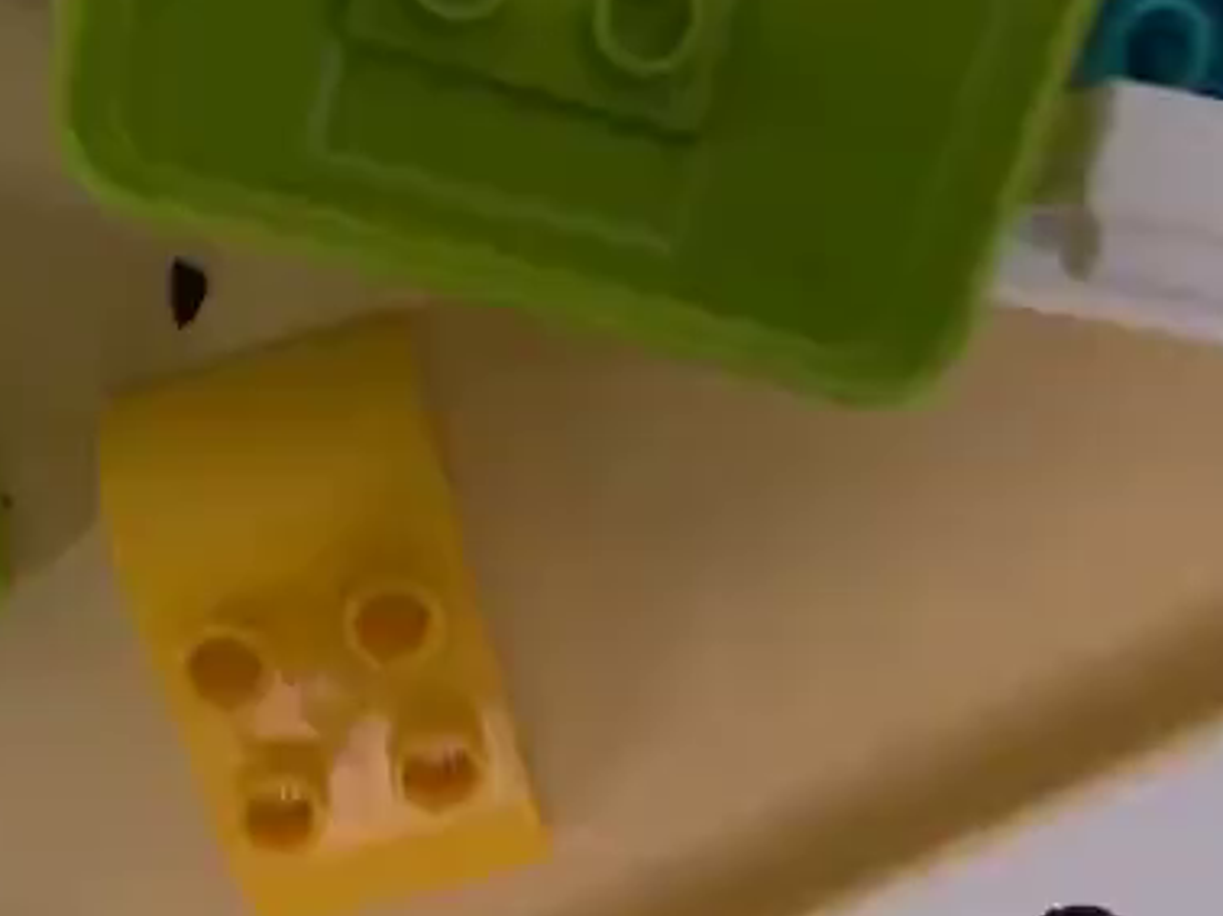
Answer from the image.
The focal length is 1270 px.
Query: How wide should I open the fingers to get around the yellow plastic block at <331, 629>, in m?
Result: 0.031
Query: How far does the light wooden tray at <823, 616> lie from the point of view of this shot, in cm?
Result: 14.7
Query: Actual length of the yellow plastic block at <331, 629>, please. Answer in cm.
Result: 5.8
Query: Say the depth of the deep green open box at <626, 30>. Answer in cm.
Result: 10.5
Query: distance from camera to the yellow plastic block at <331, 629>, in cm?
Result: 12.2
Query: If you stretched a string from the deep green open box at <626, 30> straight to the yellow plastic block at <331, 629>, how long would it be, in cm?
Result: 6.0
